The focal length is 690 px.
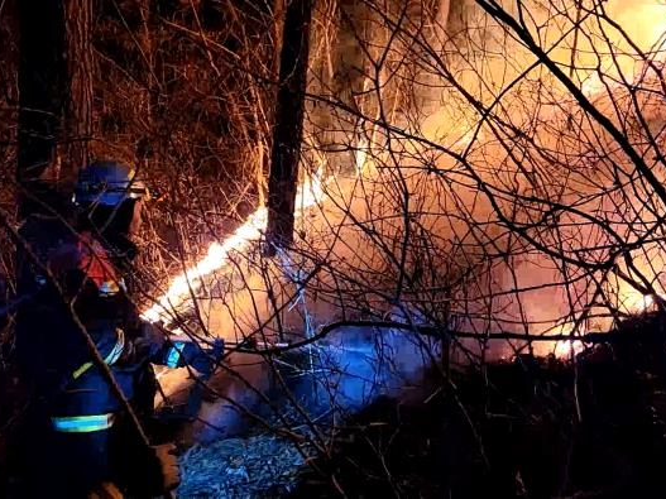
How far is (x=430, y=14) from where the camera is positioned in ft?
26.0

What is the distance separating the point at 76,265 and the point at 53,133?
1.95 metres

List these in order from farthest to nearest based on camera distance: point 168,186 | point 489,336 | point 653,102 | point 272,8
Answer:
point 272,8 → point 168,186 → point 653,102 → point 489,336

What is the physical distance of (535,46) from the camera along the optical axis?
9.16ft

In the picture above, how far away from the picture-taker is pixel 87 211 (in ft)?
13.5

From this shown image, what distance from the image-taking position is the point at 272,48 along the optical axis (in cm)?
809

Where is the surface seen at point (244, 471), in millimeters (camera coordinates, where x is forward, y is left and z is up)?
(5504, 711, -1785)

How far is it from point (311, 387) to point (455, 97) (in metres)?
3.41

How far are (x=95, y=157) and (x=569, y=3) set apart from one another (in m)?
5.08

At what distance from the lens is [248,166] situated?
26.2 feet

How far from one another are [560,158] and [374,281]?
6.88 ft

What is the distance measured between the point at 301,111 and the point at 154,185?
6.82 ft

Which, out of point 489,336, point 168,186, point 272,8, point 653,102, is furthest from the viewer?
point 272,8

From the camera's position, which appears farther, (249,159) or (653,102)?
(249,159)

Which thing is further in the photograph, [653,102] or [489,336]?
[653,102]

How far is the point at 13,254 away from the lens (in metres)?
5.58

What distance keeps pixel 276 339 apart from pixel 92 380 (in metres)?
3.16

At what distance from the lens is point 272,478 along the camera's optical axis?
539 cm

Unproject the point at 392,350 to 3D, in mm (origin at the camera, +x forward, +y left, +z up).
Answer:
(6405, -543, -931)

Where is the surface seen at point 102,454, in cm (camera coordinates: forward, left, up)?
(385, 131, -116)

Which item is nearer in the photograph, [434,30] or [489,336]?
[489,336]

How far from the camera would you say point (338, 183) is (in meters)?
7.26

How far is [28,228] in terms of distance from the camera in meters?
4.52
